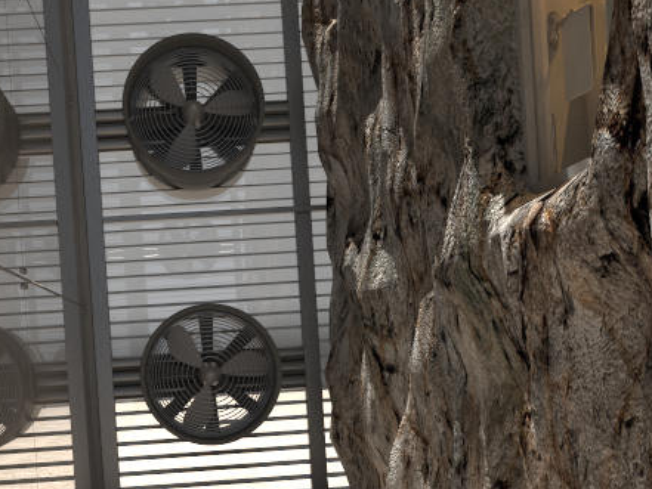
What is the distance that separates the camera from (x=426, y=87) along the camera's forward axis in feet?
27.4

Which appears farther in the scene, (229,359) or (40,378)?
(229,359)

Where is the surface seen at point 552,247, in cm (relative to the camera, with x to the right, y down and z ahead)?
(95, 2, 558)

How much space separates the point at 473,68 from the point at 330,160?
6607mm

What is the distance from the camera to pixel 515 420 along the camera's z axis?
23.3ft

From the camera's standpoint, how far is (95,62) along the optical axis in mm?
16325

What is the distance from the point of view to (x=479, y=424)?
797 cm

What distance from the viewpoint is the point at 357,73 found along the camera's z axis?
11808 mm

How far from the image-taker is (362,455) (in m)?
13.0

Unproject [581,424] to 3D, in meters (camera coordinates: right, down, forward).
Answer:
(1.06, 0.75, 5.46)

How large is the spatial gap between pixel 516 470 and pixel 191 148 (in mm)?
8883

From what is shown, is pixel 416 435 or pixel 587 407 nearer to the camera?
pixel 587 407

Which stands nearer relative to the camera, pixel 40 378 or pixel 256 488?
pixel 40 378

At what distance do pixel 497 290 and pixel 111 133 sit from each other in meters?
10.1

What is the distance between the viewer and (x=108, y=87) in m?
16.3

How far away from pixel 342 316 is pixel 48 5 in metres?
4.44

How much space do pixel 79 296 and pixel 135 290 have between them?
1.13 m

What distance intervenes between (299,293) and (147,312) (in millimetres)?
1902

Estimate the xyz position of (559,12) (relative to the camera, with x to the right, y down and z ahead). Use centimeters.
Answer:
(118, -117, 684)

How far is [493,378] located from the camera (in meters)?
7.32

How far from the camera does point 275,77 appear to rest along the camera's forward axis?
1635 cm

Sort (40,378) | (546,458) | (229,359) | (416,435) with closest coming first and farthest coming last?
(546,458), (416,435), (40,378), (229,359)

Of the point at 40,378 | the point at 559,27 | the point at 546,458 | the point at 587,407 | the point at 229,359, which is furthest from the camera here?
the point at 229,359
